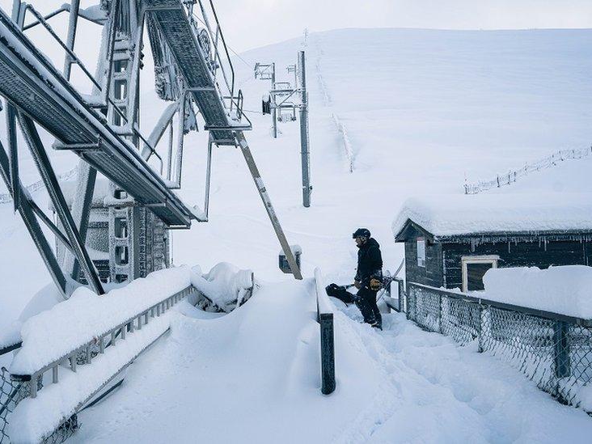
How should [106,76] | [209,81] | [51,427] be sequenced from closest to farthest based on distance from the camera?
1. [51,427]
2. [106,76]
3. [209,81]

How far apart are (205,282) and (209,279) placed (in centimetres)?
50

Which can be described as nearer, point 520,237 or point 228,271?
point 228,271

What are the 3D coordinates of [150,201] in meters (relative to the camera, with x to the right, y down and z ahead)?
(-2.47, -0.34, 7.31)

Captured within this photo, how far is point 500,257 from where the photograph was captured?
10175 millimetres

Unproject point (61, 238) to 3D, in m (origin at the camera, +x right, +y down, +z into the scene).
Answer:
(-2.71, 0.19, 4.91)

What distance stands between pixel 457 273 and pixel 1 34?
950cm

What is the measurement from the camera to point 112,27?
16.4 feet

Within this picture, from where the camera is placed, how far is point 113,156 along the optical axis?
4.95 meters

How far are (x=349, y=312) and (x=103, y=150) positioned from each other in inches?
269

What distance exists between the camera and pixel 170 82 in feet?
27.4

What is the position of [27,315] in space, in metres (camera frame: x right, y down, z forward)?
(-3.56, 1.23, 5.61)

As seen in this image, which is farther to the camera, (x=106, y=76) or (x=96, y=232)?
(x=96, y=232)

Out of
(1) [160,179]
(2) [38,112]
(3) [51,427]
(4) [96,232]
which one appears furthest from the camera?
(4) [96,232]

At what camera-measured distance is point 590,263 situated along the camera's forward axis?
10.2 m

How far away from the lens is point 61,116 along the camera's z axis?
3929mm

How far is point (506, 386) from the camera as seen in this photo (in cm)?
432

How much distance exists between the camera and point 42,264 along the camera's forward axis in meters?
17.3

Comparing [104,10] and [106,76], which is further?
[104,10]

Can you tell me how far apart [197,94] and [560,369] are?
7.12 meters

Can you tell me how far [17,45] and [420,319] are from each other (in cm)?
759

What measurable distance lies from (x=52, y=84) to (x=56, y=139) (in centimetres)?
125

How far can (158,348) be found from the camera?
17.1 ft
